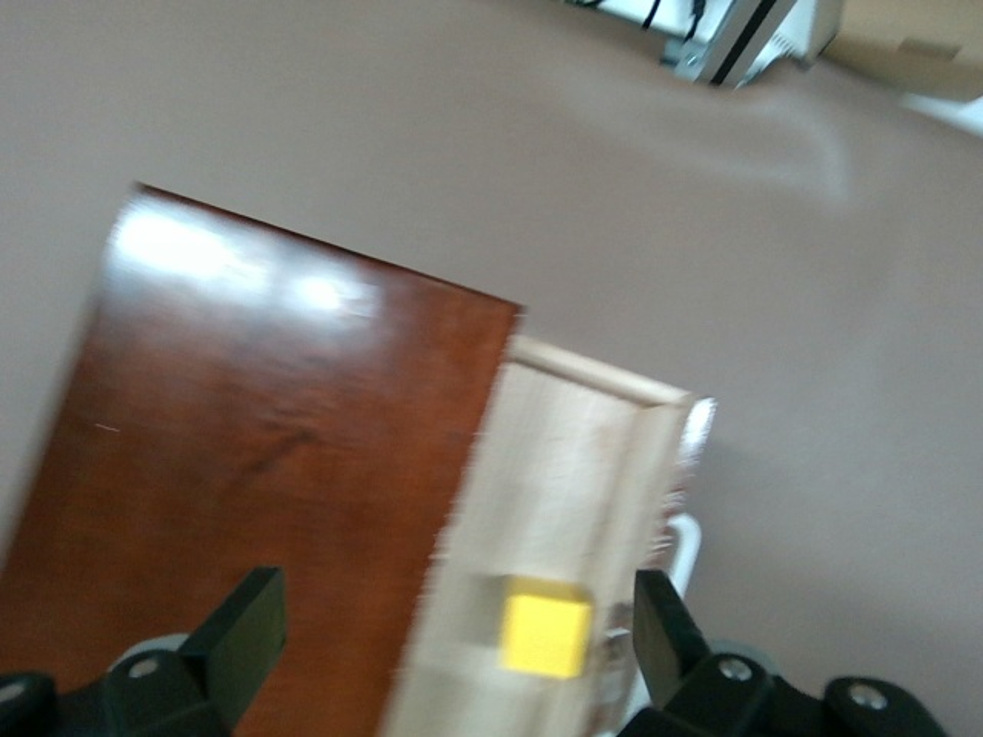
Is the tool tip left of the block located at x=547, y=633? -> yes
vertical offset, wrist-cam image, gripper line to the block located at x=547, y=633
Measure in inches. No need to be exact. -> 5 inches down relative to the gripper axis.
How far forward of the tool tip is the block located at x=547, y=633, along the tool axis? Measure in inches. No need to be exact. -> Roughly 8 inches ahead of the tips.
